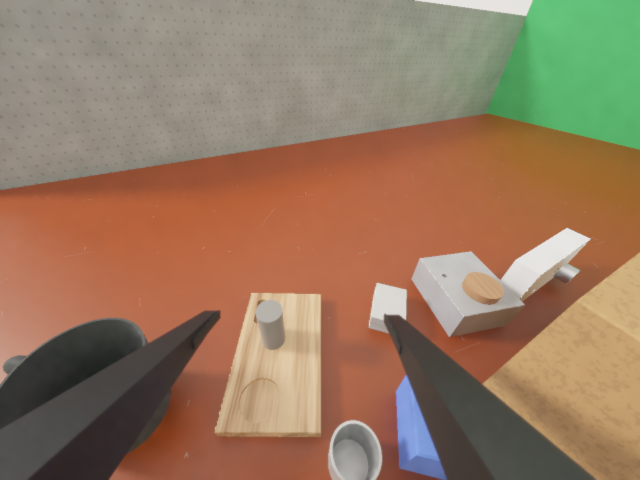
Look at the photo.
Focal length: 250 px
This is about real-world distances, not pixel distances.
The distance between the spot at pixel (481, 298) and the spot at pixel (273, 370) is 8 inches.
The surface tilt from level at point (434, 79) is 90°.
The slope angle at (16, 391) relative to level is 85°.
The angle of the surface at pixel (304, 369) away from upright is 90°.
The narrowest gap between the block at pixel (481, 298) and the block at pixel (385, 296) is 1 inch.
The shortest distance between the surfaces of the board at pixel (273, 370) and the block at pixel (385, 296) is 2 inches.
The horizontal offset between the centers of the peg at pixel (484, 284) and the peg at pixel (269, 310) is 8 inches.
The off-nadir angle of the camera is 50°.
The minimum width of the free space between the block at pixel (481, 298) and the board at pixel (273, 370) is 5 inches.
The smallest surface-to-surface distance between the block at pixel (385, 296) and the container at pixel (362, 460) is 4 inches.
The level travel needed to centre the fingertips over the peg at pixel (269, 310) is 2 inches.
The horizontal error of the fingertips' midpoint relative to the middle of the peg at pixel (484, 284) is 7 inches.
